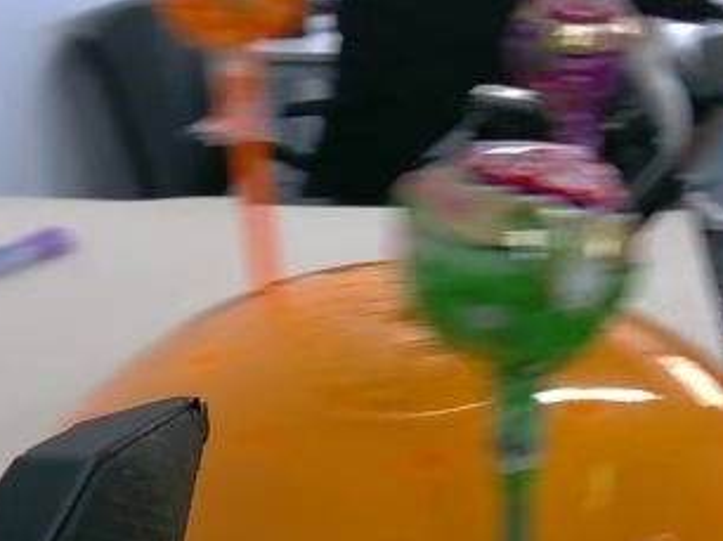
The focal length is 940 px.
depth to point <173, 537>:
9.1 centimetres.
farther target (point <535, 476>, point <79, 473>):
Point <535, 476>.
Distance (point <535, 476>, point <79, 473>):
7.9 centimetres.
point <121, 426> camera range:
8.8 centimetres.
